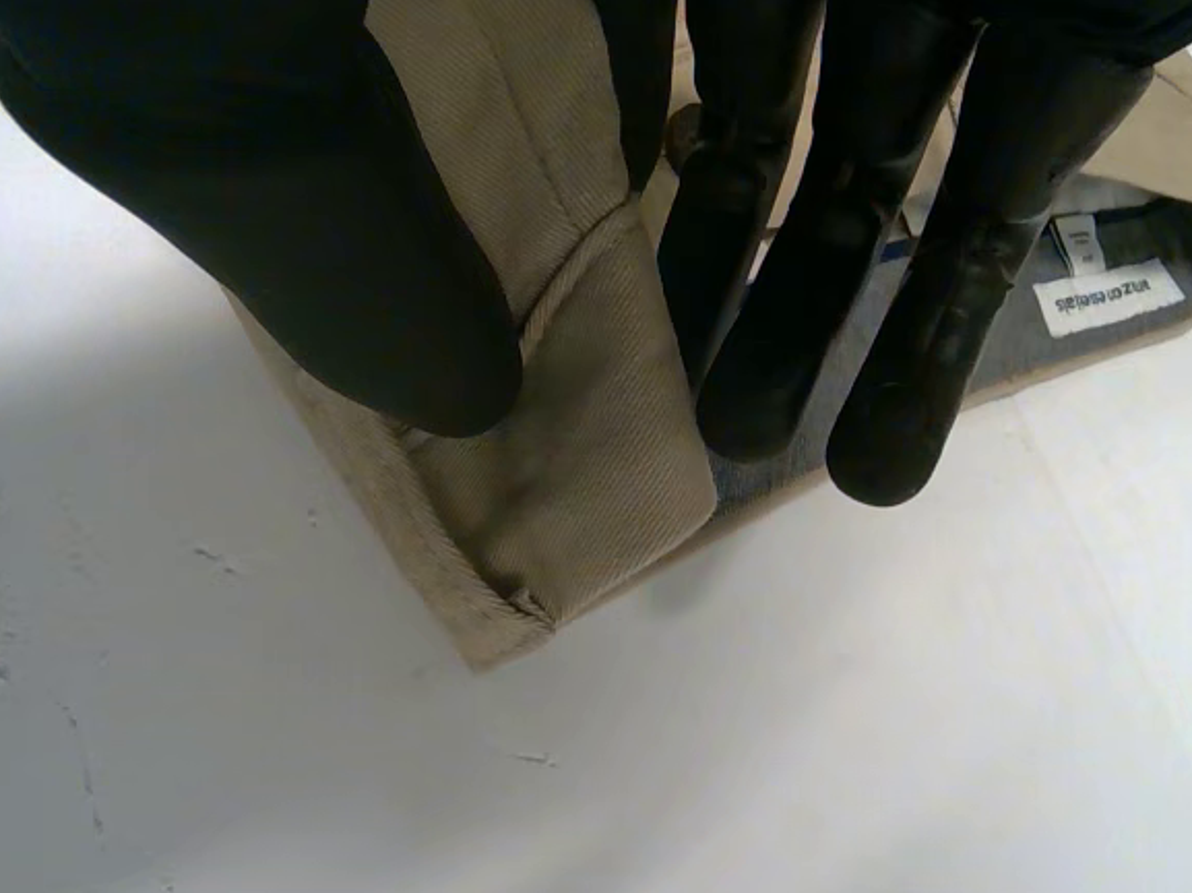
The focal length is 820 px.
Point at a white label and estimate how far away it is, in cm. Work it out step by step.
Position in the image: (1077, 230)
Endpoints: (1072, 216), (1086, 274)
Apparent size = √((1086 − 1072)² + (274 − 216)²) = 60 px
Actual size ≈ 1.9 cm
Depth = focal length × actual size ÷ apparent size = 820 × 1.9 ÷ 60 = 26.0 cm
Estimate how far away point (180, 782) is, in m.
0.12
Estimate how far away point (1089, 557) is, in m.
0.23
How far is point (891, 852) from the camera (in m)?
0.17
